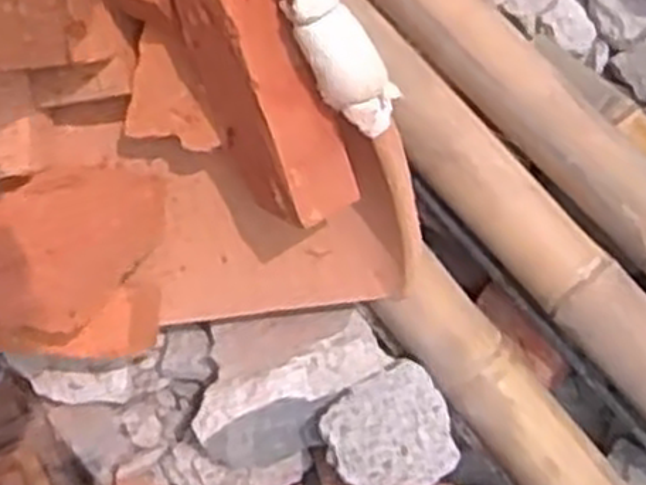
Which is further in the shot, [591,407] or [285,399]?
[591,407]

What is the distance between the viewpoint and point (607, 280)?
0.687m

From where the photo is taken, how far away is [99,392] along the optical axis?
0.737 meters

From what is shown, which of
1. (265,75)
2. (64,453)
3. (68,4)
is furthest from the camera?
(64,453)

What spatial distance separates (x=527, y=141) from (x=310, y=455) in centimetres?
26.5

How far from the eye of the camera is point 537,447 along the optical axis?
673mm

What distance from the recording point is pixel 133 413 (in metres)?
0.766

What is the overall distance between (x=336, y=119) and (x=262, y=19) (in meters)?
0.078

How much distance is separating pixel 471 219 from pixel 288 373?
0.540 feet

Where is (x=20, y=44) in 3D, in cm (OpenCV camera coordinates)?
(-19.2, -12.8, 66.4)

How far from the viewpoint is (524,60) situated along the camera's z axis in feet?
2.305

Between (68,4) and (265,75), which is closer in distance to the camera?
(265,75)

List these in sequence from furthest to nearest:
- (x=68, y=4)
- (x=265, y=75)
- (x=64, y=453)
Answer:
(x=64, y=453) > (x=68, y=4) > (x=265, y=75)

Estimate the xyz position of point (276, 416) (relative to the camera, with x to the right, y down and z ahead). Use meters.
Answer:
(-0.028, 0.111, 0.692)

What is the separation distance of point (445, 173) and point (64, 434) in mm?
320

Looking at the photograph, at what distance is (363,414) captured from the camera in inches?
26.09

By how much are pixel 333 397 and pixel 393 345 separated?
6.8cm

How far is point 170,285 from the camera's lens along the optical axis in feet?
2.423

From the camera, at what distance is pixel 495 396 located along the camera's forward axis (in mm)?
675

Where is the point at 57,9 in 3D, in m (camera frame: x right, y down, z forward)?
(-0.166, -0.148, 0.648)

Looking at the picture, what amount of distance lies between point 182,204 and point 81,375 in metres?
0.134

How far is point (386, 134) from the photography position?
0.599m
